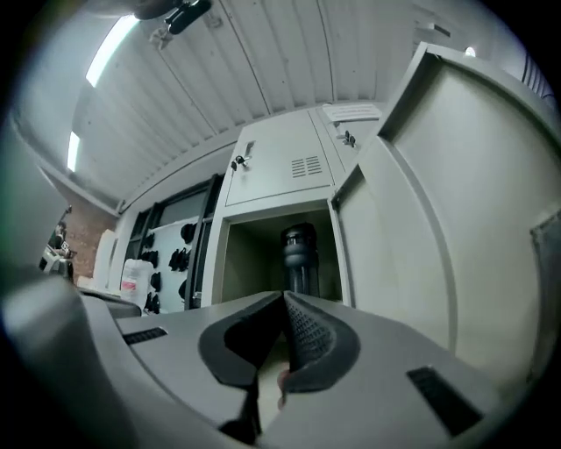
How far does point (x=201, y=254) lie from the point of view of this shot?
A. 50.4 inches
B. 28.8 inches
A.
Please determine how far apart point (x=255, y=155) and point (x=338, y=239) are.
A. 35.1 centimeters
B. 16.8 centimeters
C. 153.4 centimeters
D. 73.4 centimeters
A.
